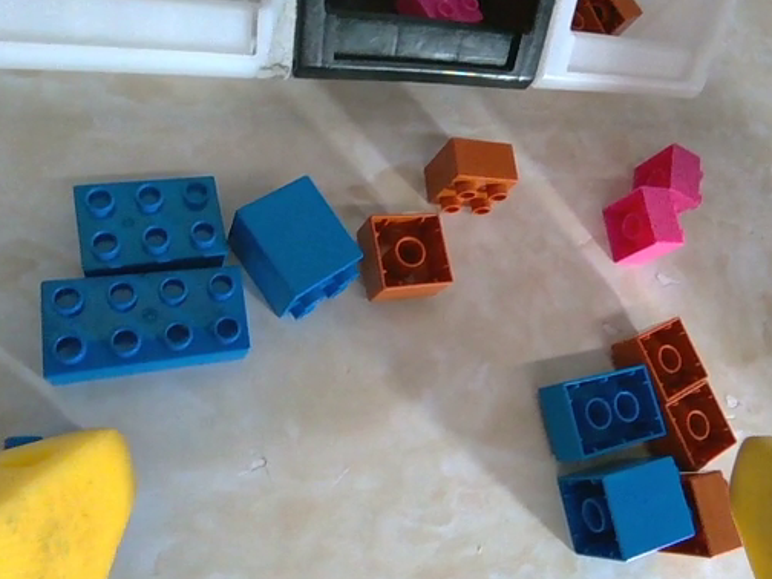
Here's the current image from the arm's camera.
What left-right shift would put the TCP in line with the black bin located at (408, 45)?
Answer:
1.0 centimetres left.
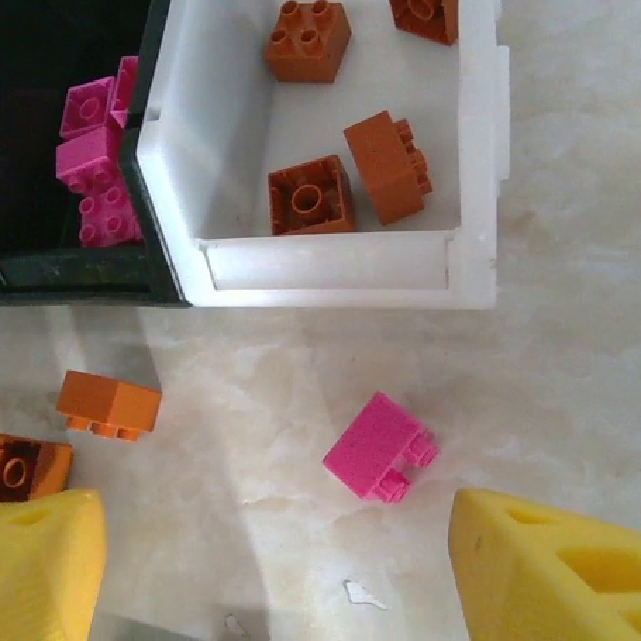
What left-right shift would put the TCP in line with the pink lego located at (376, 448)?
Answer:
3.3 centimetres right.
